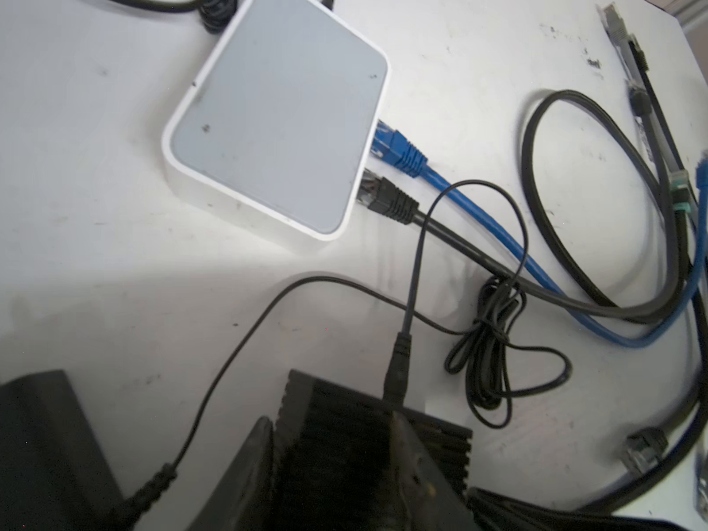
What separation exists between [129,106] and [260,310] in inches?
3.53

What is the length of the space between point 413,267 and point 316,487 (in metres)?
0.098

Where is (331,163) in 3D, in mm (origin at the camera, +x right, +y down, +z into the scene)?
(-10, -38, 119)

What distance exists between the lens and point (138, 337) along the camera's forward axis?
9.4cm

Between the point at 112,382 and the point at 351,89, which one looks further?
the point at 351,89

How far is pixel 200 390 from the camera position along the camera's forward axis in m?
0.100

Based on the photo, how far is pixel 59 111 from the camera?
0.096 meters

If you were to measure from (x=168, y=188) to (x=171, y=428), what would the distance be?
0.079 m

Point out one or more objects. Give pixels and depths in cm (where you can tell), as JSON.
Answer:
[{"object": "white network box", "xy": [278, 120], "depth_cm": 11.2}, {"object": "blue cable", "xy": [400, 151]}, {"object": "black cable", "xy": [389, 205]}, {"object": "thin black power lead", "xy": [398, 363]}, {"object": "switch", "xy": [370, 427], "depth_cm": 9.4}]

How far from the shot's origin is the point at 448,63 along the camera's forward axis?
209 millimetres

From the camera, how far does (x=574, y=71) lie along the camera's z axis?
0.296 m

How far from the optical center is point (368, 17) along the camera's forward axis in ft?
0.595

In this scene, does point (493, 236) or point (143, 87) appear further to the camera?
point (493, 236)

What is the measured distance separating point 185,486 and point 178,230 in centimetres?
8.0

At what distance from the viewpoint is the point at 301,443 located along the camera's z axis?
8.6 centimetres

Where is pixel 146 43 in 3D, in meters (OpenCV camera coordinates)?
(-0.086, -0.086, 0.115)

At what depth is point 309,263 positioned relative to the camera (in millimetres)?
129

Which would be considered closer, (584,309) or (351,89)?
(351,89)
